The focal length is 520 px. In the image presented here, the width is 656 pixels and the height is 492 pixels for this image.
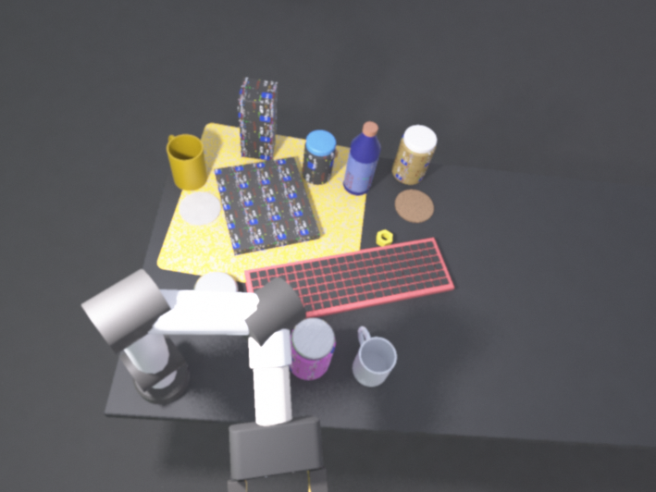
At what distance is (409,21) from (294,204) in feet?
6.190

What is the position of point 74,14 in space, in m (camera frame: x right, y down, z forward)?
(-1.159, -1.061, 2.407)

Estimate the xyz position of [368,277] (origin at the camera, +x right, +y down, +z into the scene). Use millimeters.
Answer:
(87, 68, 1109)

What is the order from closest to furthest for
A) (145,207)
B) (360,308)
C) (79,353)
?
(360,308) < (79,353) < (145,207)

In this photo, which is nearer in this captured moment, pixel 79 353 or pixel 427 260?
pixel 427 260

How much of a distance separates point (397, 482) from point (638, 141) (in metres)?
1.927

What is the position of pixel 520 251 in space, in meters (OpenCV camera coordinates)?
(0.451, 0.012, 1.205)

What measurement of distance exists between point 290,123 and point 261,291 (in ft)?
5.264

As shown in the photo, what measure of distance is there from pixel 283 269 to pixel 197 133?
1.226 metres

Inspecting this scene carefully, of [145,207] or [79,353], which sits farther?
[145,207]

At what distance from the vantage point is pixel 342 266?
1113mm

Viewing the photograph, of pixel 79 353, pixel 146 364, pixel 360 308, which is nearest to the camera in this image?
pixel 146 364

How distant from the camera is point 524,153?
89.25 inches

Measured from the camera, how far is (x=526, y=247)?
47.72 inches

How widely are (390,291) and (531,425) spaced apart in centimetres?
37.6

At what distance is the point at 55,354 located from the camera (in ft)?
5.301

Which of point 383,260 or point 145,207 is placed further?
point 145,207

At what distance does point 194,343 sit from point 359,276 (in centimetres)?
36.0

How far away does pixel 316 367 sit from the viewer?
3.061ft

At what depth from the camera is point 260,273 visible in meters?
1.085

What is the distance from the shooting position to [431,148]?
3.832ft

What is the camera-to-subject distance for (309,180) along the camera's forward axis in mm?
1225

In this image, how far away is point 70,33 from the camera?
7.675 feet
